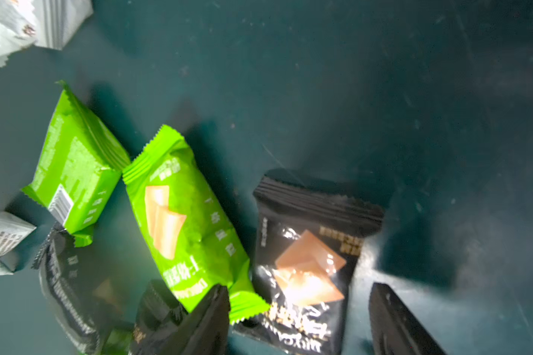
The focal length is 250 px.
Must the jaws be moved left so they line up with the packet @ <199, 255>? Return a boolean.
true
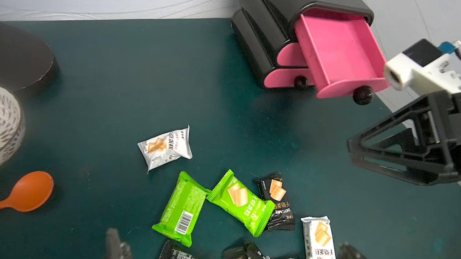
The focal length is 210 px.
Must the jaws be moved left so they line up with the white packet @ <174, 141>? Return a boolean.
true
